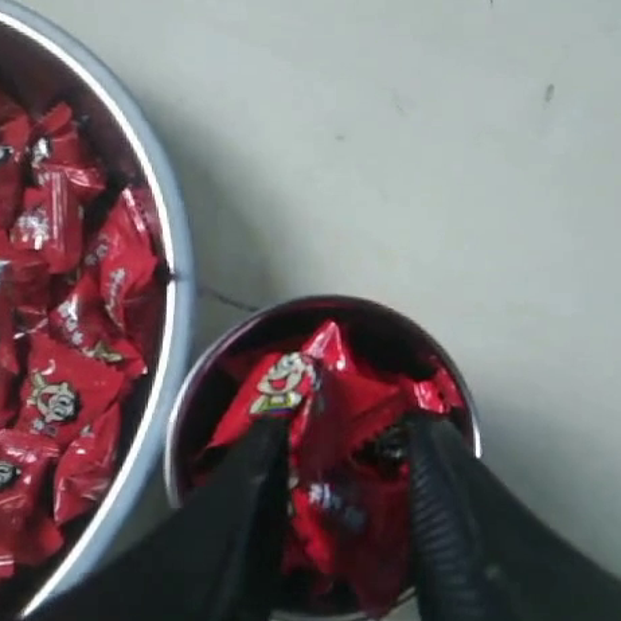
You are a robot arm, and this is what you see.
Operator: Is the tool tip closer to the red candy at (67, 389) or the steel bowl at (38, 62)? Reply in plain English.
Robot: Of the two candidates, the red candy at (67, 389) and the steel bowl at (38, 62), the one nearest the TCP is the red candy.
